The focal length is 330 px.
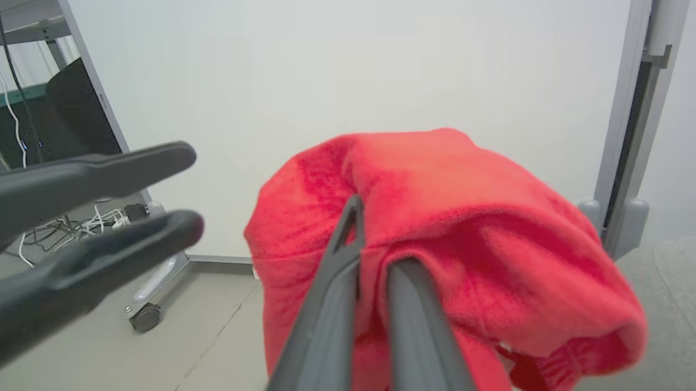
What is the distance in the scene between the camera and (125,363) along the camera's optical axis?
721 mm

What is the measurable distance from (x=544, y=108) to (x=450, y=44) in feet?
0.615

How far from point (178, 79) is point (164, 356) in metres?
0.582

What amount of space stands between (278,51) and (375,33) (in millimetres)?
176

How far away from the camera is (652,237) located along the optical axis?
558 mm

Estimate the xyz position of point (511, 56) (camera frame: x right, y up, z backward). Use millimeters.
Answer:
(256, 218, -476)

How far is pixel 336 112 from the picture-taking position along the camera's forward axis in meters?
0.596

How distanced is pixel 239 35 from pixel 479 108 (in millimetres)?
436

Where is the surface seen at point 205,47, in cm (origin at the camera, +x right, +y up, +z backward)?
(-26.1, 27.1, -60.1)

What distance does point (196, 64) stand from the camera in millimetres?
622

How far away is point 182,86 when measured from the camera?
0.654 meters

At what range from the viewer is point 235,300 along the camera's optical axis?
834mm

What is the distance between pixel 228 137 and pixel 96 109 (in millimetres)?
1217

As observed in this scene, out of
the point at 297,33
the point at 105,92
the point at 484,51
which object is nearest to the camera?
the point at 484,51

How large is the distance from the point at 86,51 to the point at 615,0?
3.106 feet

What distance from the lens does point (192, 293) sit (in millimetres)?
886

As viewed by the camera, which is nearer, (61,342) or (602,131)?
(602,131)

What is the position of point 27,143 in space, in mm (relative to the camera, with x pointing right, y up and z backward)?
(-1249, 201, -1292)

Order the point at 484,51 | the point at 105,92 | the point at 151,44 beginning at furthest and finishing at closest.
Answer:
1. the point at 105,92
2. the point at 151,44
3. the point at 484,51

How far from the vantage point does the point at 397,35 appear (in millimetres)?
506

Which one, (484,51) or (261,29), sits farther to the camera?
(261,29)

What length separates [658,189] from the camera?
0.513 m
